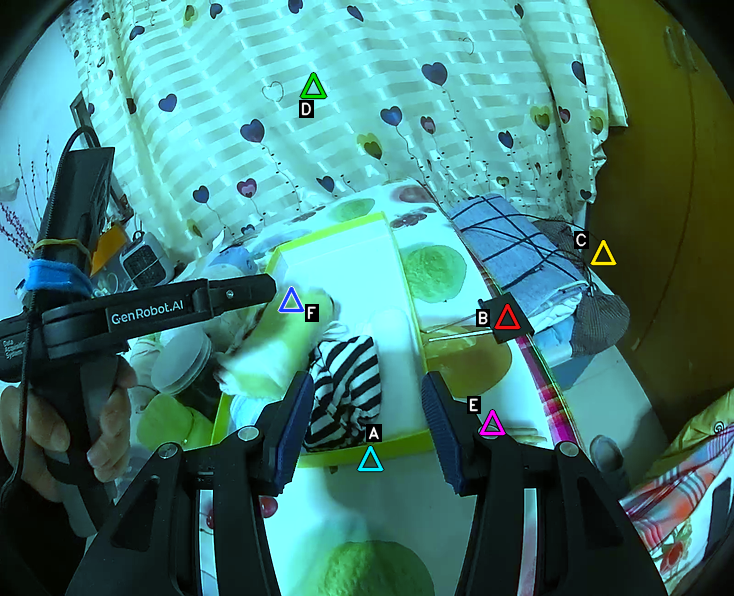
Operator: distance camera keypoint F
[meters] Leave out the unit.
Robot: 0.240
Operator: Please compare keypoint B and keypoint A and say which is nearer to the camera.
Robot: keypoint A
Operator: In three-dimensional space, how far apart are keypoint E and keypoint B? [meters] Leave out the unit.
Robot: 0.091
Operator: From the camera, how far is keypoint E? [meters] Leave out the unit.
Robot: 0.151
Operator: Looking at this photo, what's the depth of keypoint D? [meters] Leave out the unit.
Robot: 0.470
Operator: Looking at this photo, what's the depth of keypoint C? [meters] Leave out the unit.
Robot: 0.662
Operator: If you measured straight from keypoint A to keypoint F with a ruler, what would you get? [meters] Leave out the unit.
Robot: 0.148
